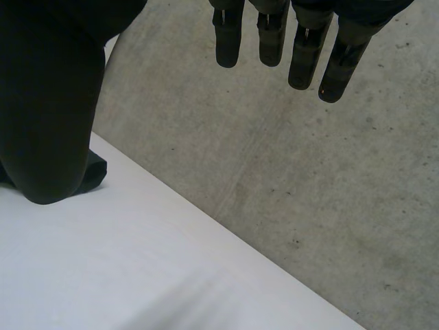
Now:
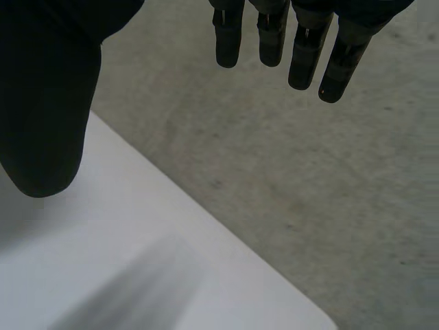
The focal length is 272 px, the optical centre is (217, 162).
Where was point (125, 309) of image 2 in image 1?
out of view
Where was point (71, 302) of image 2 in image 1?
out of view
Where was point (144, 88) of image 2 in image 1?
[211, 154]
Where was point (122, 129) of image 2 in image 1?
[192, 195]
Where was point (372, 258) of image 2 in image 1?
out of view
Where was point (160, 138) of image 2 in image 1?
[231, 201]
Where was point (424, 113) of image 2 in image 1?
out of view
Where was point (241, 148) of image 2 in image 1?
[317, 204]
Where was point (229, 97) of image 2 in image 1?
[298, 154]
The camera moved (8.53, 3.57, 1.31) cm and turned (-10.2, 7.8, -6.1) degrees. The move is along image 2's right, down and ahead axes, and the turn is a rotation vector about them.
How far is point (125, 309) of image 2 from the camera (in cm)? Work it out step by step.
Same point in image 1: out of view, so can't triangulate
Estimated depth ~ 32.1 cm
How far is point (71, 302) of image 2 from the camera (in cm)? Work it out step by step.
Same point in image 1: out of view, so can't triangulate
Estimated depth ~ 28.8 cm
